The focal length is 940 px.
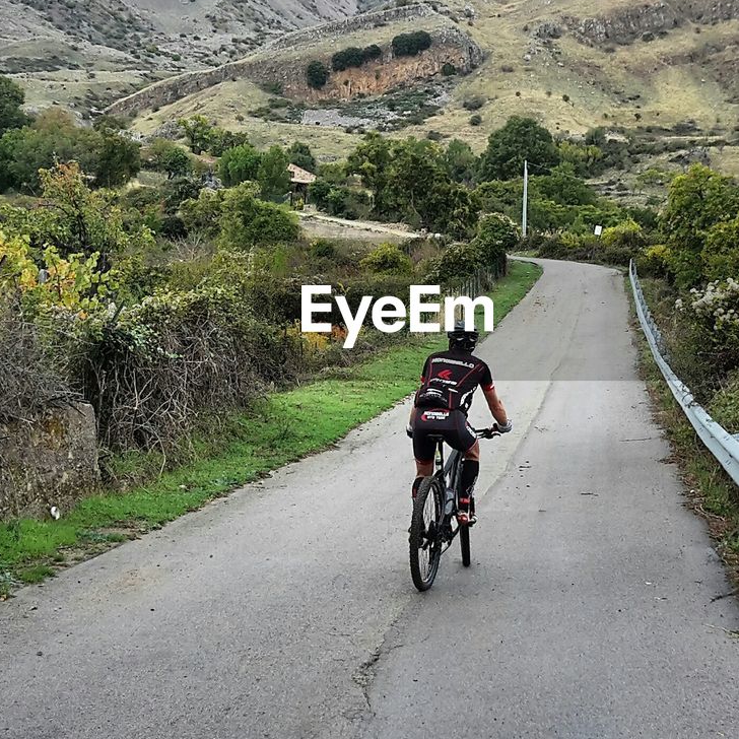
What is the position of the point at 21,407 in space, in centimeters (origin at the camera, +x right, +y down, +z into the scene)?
(-302, 31, 852)

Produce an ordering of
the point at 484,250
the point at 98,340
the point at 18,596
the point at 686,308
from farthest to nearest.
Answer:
1. the point at 484,250
2. the point at 686,308
3. the point at 98,340
4. the point at 18,596

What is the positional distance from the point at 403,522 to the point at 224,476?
9.44 ft

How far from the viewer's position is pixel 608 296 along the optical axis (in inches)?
1675

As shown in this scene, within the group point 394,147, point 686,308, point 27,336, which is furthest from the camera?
point 394,147

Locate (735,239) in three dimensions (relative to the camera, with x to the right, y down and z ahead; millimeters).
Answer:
(8940, -3187, 22061)

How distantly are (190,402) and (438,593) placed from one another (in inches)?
232

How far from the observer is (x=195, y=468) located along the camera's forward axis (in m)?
11.5

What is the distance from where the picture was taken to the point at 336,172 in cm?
7940

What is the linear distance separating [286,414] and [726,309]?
7.43 m

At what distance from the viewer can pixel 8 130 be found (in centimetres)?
6967

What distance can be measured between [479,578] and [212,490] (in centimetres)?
410

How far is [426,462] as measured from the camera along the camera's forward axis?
7.58 metres

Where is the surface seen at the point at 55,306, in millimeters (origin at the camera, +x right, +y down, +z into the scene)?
(-3492, -732, 10797)

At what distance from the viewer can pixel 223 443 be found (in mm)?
12810

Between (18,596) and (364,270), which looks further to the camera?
(364,270)

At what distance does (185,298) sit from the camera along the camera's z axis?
1268cm

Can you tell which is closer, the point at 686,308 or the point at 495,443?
the point at 495,443

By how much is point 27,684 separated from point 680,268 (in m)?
21.5

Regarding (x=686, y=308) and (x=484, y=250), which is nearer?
(x=686, y=308)

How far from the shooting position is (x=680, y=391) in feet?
47.0

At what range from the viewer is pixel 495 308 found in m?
39.4

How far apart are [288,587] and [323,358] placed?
55.4 feet
